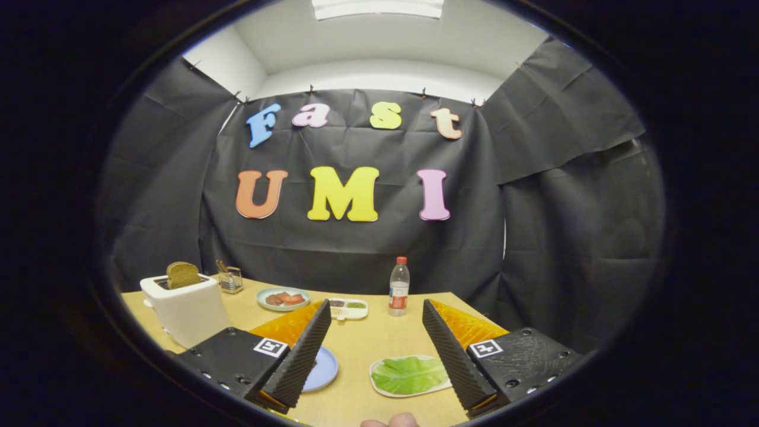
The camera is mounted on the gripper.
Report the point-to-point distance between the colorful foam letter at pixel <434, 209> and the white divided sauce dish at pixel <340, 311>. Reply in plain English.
The 3D distance between the colorful foam letter at pixel <434, 209> and the white divided sauce dish at pixel <340, 311> comes to 701 mm.
